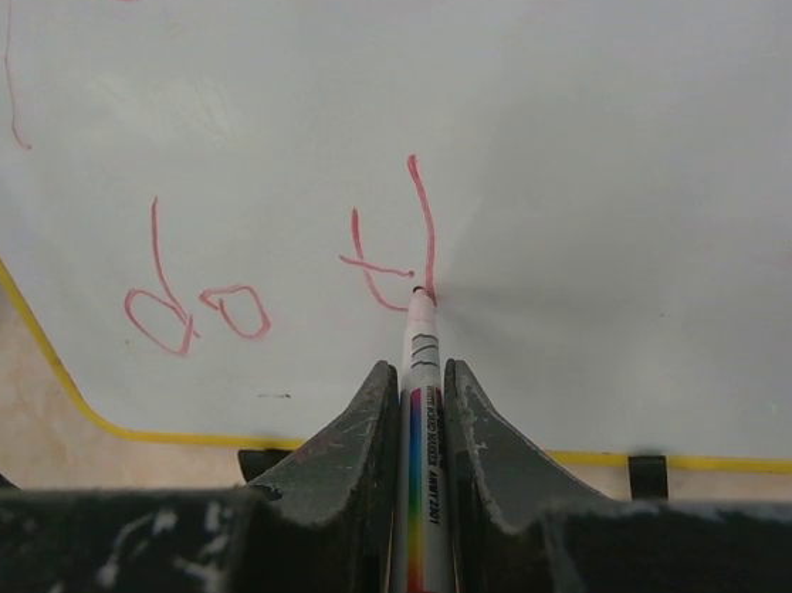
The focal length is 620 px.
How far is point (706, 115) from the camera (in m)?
0.158
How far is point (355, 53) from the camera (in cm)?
16.9
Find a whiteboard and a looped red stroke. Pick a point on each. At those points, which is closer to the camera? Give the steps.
Whiteboard: at (687, 149), depth: about 16.3 cm
Looped red stroke: at (210, 292), depth: about 22.7 cm
Depths: 16.3 < 22.7
Answer: whiteboard
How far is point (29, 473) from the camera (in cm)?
32.8
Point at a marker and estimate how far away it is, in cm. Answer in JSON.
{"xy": [423, 575], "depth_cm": 8.5}
